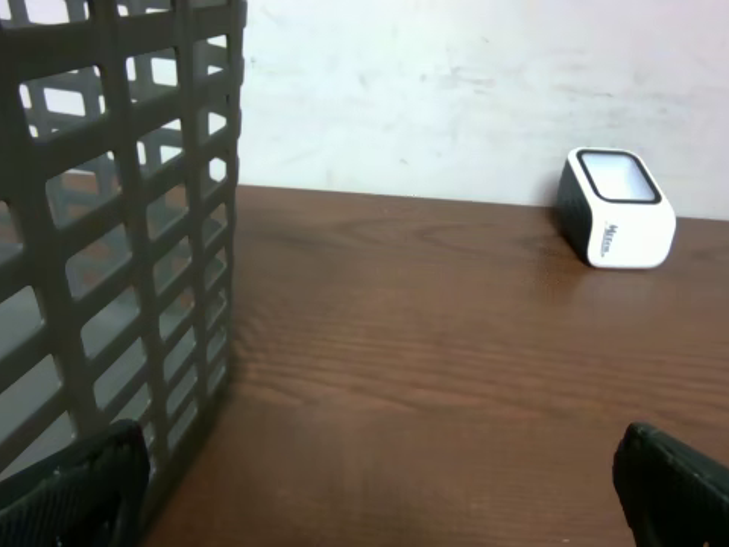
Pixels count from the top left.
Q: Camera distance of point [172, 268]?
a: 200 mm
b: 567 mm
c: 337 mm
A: a
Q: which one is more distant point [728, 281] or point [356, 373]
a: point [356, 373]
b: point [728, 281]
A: b
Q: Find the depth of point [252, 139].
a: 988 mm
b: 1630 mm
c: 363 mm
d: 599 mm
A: d
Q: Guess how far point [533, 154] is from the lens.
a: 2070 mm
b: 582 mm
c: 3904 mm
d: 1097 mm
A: b
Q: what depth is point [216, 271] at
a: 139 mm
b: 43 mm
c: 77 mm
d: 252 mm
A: d
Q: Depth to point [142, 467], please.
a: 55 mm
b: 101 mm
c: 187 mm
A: b
